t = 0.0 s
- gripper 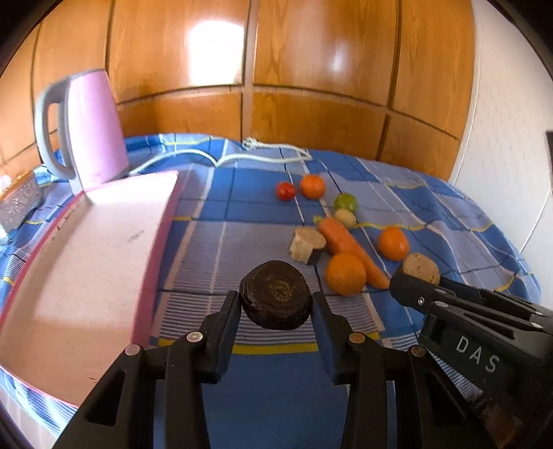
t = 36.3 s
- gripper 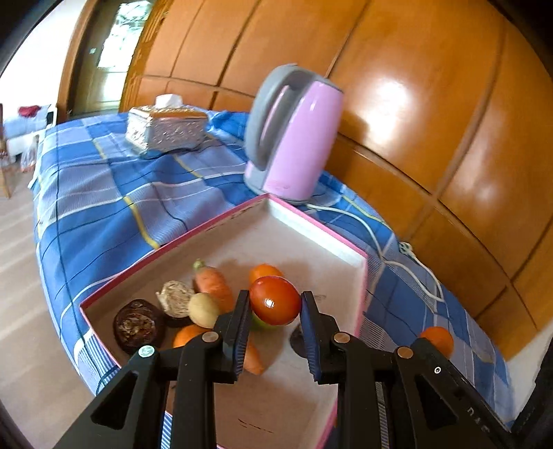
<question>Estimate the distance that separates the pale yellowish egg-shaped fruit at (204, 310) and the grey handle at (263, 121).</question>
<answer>About 10.2 inches.</answer>
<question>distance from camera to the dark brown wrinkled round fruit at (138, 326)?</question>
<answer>About 4.5 inches.</answer>
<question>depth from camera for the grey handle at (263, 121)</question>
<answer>About 10.6 inches.</answer>
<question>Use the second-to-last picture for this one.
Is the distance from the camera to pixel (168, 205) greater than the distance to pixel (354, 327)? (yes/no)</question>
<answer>Yes.</answer>
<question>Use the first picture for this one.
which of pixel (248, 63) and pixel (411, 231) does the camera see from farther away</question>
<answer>Pixel (248, 63).</answer>
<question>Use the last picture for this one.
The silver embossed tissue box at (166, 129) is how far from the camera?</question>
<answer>About 13.8 inches.</answer>
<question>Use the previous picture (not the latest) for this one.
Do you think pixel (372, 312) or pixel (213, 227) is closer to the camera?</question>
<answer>Pixel (372, 312).</answer>
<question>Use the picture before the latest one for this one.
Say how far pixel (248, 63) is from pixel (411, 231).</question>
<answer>About 19.2 inches.</answer>
